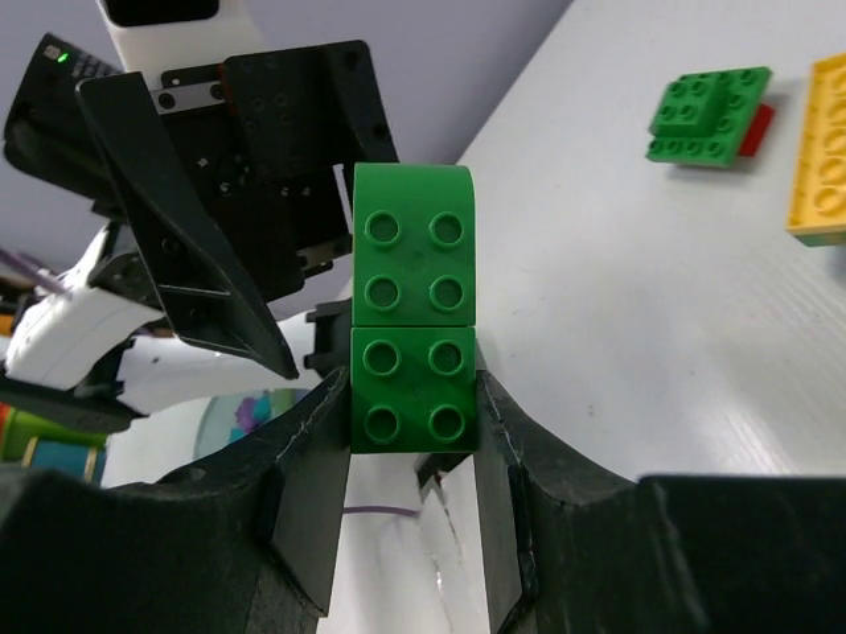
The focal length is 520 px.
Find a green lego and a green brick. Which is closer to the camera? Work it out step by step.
Green lego: pixel (706, 111), depth ≈ 32.9 cm
Green brick: pixel (413, 373), depth ≈ 13.1 cm
Comparison: 13.1 < 32.9
Closer: green brick
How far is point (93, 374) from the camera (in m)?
0.469
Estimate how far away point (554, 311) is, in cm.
45.9
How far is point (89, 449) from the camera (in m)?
2.105
